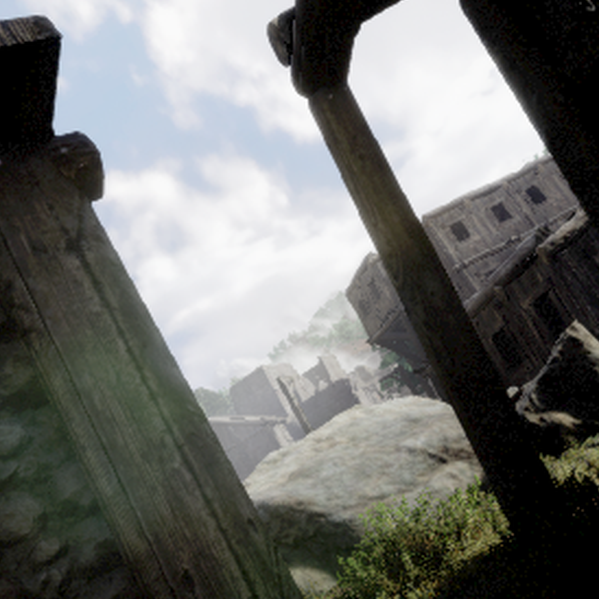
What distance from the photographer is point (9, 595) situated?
7.28 feet

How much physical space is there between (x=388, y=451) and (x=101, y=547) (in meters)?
9.38

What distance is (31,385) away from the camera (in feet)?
8.27

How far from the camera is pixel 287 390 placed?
3129cm

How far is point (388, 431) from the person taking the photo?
12.2m

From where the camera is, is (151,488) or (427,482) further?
(427,482)

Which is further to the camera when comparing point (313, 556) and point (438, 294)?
point (313, 556)

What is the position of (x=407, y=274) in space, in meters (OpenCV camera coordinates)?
(0.92, -0.21, 6.05)

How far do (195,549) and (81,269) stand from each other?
111 cm

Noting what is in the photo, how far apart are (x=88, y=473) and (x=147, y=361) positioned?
451 mm

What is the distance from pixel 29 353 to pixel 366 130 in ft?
14.6

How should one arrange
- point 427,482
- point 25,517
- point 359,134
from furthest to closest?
point 427,482, point 359,134, point 25,517

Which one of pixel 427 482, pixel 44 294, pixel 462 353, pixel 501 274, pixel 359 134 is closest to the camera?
pixel 44 294

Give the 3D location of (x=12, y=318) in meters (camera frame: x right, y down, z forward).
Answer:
(-1.09, 0.07, 2.59)

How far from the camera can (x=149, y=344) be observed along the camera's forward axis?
266cm

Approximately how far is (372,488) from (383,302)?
24089 millimetres

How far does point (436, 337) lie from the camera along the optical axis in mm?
5944

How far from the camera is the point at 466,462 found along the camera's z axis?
10916 millimetres

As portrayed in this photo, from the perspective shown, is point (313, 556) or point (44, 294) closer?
point (44, 294)

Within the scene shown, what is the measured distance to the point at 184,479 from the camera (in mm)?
2428

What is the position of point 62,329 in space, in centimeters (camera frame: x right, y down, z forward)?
(-87, 11, 252)

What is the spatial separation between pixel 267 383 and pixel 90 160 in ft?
195

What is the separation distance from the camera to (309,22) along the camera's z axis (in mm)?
5696
